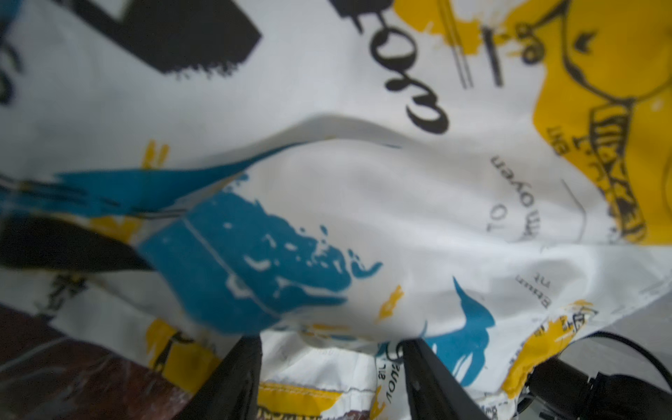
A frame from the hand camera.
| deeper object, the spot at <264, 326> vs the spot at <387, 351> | The spot at <387, 351> |
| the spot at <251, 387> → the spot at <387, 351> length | 5.0 centimeters |
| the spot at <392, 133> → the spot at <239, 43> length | 4.6 centimeters |
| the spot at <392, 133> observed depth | 7.2 centimeters |
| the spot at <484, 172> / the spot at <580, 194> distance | 3.4 centimeters |
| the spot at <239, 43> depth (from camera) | 5.5 centimeters |
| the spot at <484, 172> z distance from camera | 7.5 centimeters |
